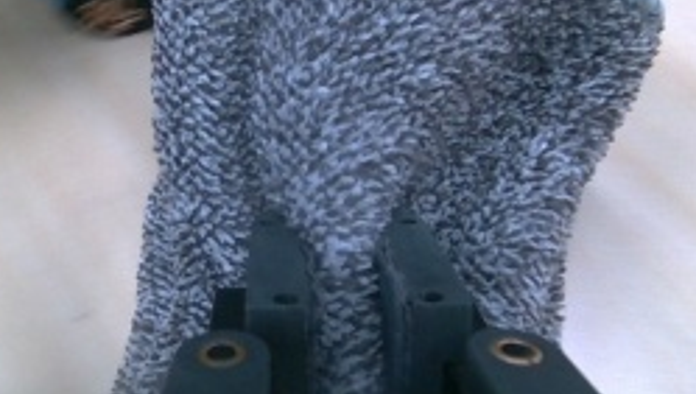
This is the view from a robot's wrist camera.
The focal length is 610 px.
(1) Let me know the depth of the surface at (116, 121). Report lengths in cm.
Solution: About 18.3 centimetres from the camera.
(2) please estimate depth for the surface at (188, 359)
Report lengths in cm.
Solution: Roughly 6.5 centimetres.
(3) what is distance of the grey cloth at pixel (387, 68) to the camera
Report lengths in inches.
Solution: Maybe 3.4 inches.
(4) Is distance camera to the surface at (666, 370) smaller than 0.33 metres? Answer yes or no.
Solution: yes
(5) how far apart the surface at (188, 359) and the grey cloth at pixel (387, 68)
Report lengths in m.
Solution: About 0.048 metres, straight-line.
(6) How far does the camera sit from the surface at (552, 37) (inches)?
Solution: Looks like 3.5 inches.
